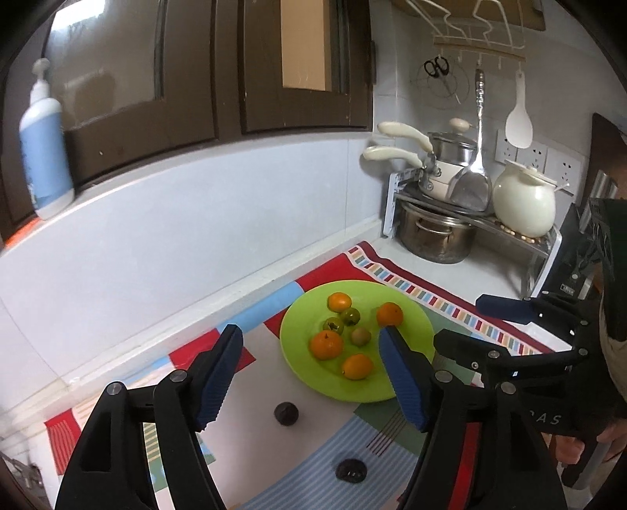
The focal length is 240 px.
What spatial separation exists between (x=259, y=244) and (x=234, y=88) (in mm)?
247

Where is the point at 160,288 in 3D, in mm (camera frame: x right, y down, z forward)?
(-193, 29, 265)

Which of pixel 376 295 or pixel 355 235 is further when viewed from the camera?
pixel 355 235

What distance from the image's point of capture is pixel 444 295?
0.400m

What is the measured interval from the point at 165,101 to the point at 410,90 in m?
0.534

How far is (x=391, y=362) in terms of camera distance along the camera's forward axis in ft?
0.315

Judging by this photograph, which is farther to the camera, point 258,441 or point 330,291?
point 330,291

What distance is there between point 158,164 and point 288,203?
20.1 centimetres

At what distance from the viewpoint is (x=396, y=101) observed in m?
0.444

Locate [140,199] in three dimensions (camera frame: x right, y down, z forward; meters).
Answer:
(-0.185, -0.072, 0.207)

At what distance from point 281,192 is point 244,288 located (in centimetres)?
15.6

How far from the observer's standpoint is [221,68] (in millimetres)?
243

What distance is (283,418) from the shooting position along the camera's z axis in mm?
221

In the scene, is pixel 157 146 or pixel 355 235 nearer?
pixel 157 146

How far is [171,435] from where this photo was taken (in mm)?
47

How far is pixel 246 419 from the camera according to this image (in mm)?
232

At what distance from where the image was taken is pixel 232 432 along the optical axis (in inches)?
8.54

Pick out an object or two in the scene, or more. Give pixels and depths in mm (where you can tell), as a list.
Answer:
- steel pot [435,235]
- lime green plate [415,318]: 338 mm
- soap bottle [45,145]
- white jar [523,206]
